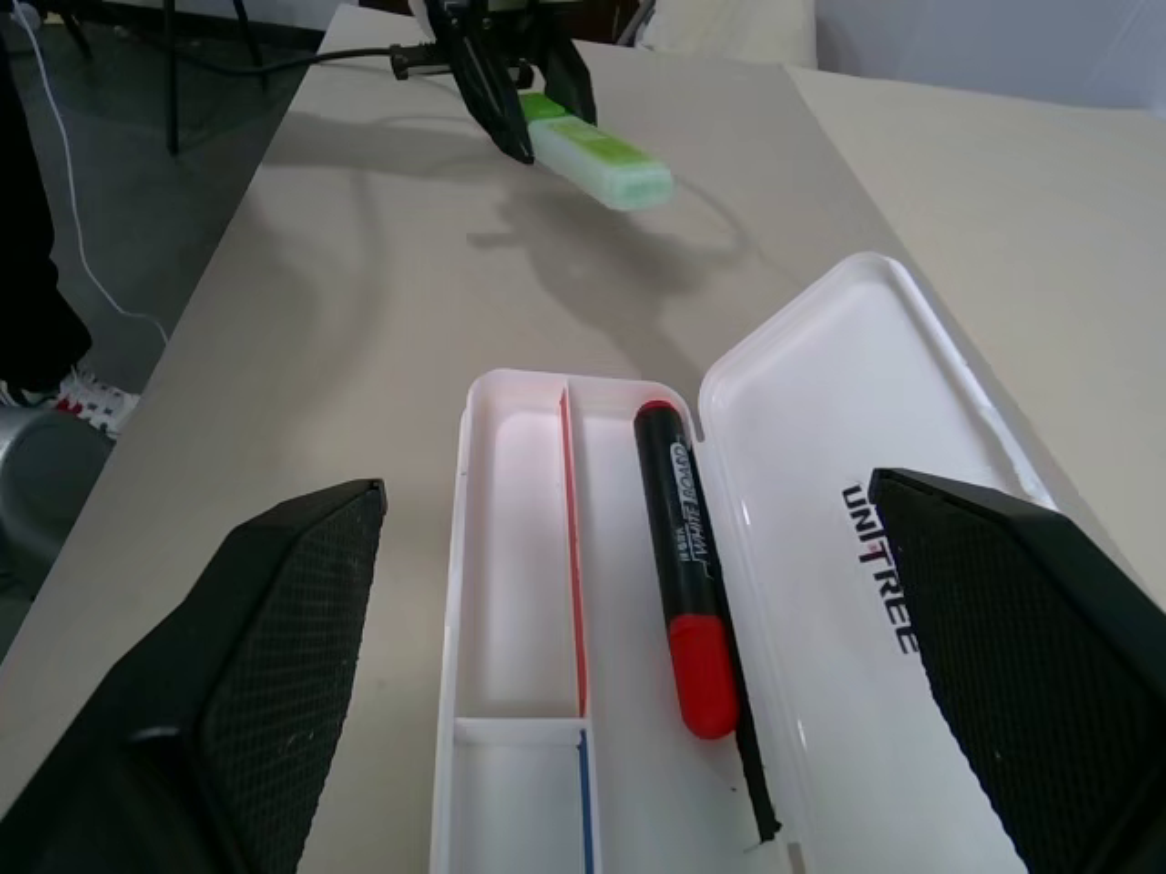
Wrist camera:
In this image, the depth of the red marker is roughly 23.2 cm.
The breadth of the red marker is about 1.9 cm.
